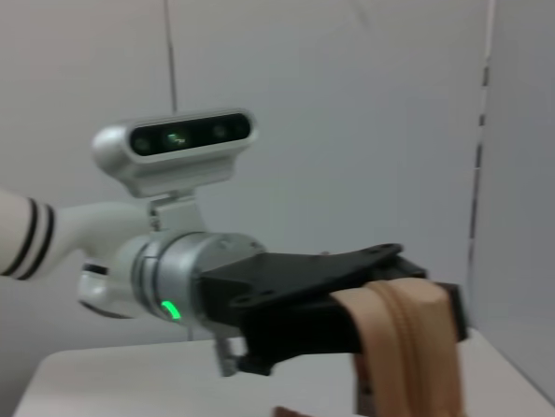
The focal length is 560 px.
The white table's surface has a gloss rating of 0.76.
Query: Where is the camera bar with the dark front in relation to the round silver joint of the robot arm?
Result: The camera bar is mounted above the round silver joint.
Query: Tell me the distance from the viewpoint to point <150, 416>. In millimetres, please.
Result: around 624mm
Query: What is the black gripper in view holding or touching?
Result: A tan strip of material
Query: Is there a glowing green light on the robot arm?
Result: Yes, a green light is glowing on the arm.
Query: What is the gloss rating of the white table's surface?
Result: 0.76
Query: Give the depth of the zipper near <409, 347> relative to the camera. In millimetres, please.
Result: around 212mm
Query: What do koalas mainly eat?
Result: Koalas mainly eat eucalyptus leaves.
